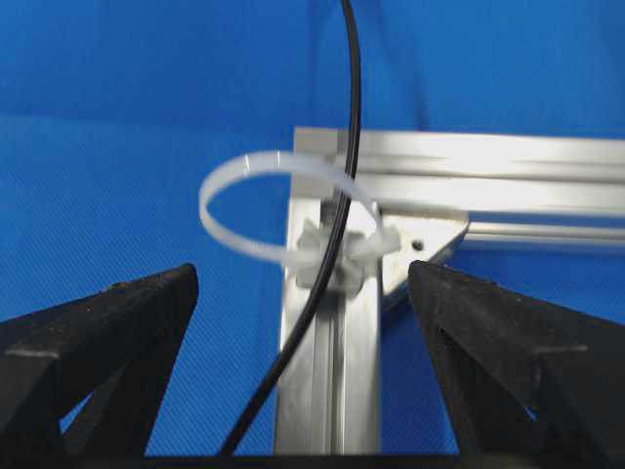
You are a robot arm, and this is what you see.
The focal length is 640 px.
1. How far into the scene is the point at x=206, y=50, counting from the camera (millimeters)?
276
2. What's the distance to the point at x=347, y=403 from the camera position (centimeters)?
17.6
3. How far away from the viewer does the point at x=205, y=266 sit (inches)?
8.9
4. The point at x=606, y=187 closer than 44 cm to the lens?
Yes.
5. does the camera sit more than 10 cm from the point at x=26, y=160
Yes.
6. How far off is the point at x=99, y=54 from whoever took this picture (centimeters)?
27.5
